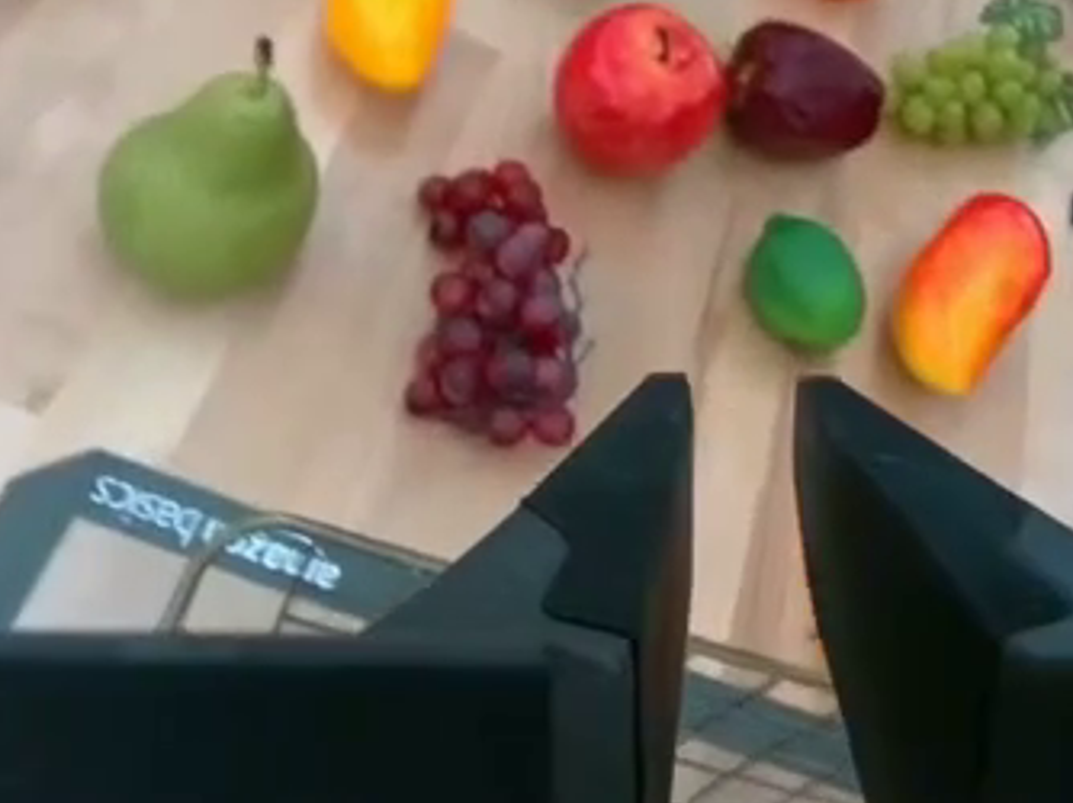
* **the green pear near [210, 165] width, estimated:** 8 centimeters
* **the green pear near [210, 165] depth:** 36 centimeters
